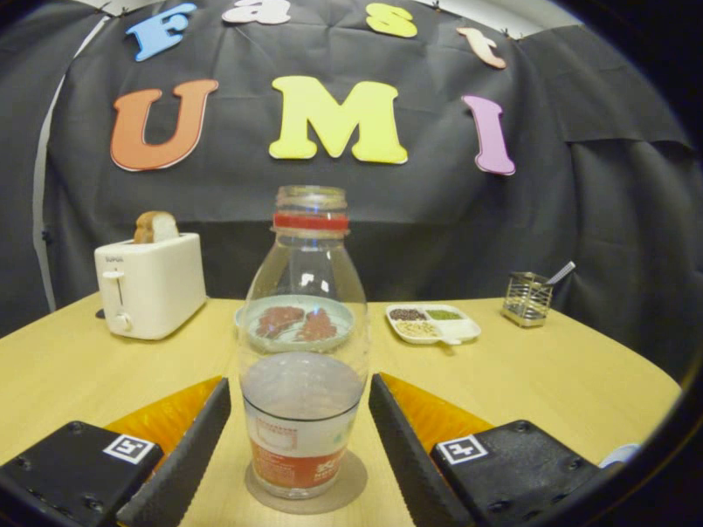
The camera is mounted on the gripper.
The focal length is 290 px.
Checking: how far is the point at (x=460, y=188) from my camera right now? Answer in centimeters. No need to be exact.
Approximately 72 centimeters
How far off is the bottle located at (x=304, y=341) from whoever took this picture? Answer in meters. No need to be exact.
Approximately 0.11 meters
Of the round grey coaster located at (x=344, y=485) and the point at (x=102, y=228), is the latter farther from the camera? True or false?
True
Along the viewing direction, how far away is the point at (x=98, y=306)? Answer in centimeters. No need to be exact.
Approximately 42 centimeters
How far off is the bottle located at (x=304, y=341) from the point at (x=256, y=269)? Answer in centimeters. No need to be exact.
Approximately 56 centimeters
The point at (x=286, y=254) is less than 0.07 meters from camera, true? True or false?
False
